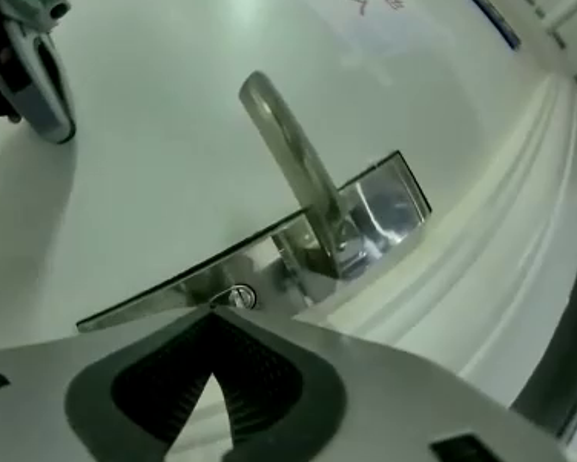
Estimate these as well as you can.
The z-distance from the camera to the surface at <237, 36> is 7 inches.
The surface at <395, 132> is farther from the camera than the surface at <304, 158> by 4 inches.
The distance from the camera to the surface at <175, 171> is 7 inches.
